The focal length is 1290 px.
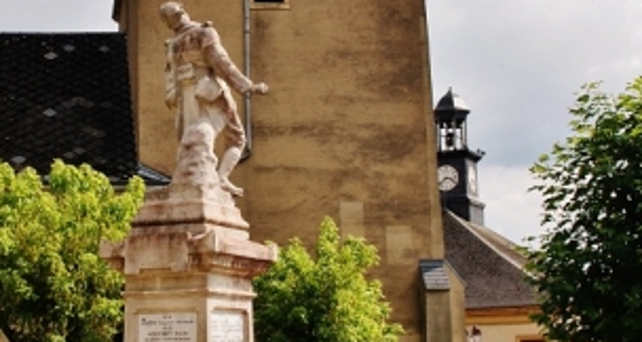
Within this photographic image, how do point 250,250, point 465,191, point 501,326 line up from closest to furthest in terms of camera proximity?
point 250,250 → point 501,326 → point 465,191

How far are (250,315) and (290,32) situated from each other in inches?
693

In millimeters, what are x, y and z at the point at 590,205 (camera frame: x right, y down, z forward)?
(4071, 520, 20100)

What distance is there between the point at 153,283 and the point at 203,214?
2.27 ft

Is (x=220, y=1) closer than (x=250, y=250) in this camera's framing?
No

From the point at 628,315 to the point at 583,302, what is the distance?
936mm

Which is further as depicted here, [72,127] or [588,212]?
[72,127]

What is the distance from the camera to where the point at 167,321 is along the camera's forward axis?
10.3 m

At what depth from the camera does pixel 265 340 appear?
21520mm

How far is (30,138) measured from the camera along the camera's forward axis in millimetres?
26643

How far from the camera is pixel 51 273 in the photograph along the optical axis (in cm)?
1779

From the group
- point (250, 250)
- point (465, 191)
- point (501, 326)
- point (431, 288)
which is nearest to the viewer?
point (250, 250)

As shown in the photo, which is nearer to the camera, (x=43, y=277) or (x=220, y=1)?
(x=43, y=277)

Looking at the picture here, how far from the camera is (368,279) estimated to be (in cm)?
2714

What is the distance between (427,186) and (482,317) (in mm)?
17694

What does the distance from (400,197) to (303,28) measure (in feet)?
13.9

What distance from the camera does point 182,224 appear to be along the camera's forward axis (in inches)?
409

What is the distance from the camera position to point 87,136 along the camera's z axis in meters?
27.1

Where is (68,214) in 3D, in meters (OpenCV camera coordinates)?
(-3.62, 0.62, 18.41)

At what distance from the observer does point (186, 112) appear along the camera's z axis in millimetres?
11197

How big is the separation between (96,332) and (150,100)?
377 inches

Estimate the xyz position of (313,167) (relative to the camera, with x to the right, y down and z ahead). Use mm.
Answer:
(-164, -71, 27643)

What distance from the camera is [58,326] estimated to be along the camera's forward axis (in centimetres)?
1804
